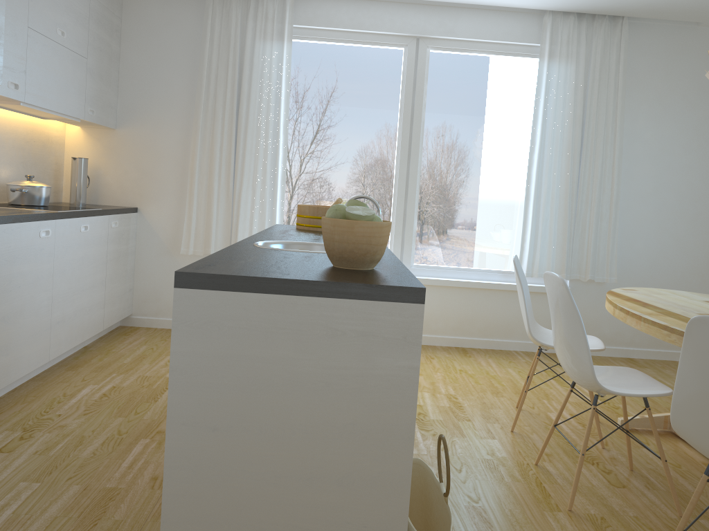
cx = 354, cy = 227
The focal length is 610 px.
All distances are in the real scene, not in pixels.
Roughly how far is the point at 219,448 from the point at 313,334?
36cm

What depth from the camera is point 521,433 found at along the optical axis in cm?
316

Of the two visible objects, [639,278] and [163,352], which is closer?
[163,352]

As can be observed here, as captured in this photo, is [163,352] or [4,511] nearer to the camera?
[4,511]

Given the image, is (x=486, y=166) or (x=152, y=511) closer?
(x=152, y=511)

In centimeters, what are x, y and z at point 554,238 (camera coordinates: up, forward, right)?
(-9, 482, 157)

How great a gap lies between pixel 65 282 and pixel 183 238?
124 centimetres

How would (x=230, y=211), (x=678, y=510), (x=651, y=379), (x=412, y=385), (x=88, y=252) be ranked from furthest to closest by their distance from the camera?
(x=230, y=211)
(x=88, y=252)
(x=651, y=379)
(x=678, y=510)
(x=412, y=385)

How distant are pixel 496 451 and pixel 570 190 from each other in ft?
8.41

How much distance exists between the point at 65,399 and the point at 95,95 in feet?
7.26

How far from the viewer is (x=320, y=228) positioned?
11.3 feet

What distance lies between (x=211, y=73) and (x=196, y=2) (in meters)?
0.58

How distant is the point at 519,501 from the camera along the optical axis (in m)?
2.42

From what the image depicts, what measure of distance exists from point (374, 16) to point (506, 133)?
141cm

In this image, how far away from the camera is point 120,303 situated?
4.59 metres

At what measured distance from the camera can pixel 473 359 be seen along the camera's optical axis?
4.59 metres

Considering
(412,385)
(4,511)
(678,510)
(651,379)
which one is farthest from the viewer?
(651,379)

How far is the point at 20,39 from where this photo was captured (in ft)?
10.9

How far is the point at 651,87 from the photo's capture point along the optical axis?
4.90 m

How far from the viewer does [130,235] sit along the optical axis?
4.72 metres

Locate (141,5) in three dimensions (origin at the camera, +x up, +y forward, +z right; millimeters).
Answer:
(1725, 4762, -1654)

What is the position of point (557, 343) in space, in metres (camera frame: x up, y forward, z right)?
(-0.50, 2.62, 0.87)

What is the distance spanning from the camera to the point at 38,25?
11.5 ft
